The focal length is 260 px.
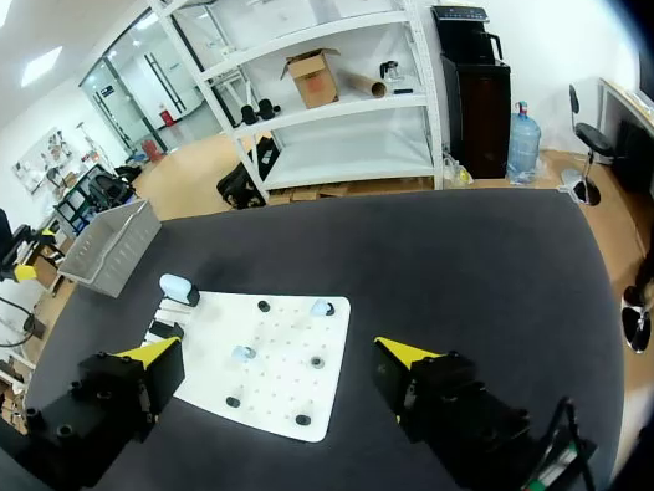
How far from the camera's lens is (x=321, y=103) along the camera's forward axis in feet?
3.96

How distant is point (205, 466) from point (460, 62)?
1.60 metres

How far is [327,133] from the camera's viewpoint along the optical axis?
1799 millimetres

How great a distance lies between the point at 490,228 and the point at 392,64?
1.29 meters

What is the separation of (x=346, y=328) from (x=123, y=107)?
4509 mm

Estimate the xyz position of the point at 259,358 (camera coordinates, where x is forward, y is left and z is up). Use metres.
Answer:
(0.265, 0.072, -0.126)

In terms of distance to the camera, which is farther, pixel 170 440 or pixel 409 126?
pixel 409 126

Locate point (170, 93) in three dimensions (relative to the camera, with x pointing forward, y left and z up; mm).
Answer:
(2791, 2109, 2209)

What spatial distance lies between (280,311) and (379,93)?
118.7 cm

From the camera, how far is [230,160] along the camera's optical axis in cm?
247.0

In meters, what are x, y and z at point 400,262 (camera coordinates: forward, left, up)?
(0.308, -0.089, -0.020)

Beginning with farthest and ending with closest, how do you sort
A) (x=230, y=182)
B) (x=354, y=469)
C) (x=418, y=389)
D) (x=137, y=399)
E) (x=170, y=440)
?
1. (x=230, y=182)
2. (x=170, y=440)
3. (x=354, y=469)
4. (x=418, y=389)
5. (x=137, y=399)

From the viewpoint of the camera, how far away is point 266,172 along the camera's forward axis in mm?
1770

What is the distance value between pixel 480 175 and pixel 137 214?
1.67m

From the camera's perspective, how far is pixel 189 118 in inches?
129.62

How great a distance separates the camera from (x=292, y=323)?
28.5cm

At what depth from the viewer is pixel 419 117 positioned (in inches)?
61.59

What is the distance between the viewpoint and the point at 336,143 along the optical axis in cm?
176.0

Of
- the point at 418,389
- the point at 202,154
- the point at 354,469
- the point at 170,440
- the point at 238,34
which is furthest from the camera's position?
the point at 202,154

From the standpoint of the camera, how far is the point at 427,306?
0.863ft

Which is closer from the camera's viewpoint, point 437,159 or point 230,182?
point 437,159

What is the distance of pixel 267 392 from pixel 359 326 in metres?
0.12

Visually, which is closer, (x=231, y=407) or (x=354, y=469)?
(x=354, y=469)
